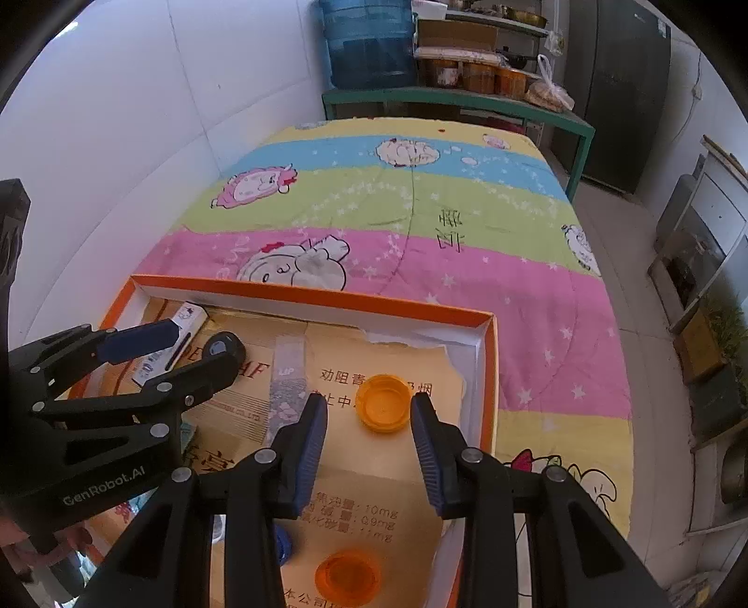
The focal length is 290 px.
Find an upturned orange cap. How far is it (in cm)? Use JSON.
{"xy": [384, 401], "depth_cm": 15.0}
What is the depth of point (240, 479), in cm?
6.5
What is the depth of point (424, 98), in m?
0.596
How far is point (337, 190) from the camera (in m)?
0.284
